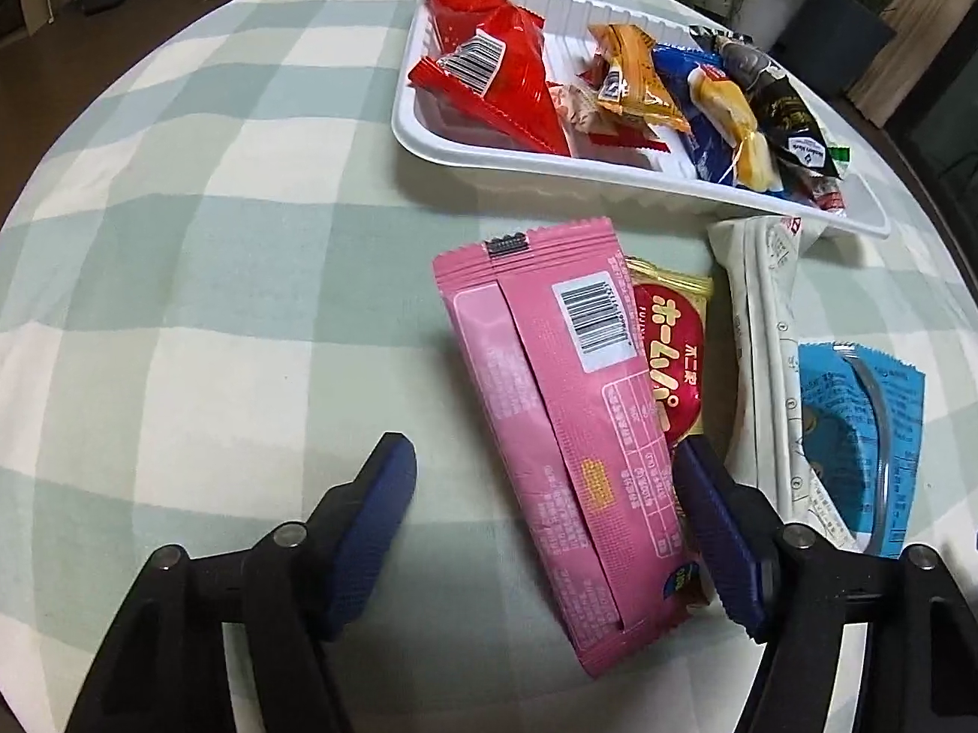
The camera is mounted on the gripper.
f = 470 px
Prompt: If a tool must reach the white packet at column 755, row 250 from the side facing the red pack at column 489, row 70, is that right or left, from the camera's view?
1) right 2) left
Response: 2) left

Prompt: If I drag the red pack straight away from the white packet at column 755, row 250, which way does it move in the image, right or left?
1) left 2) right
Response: 1) left

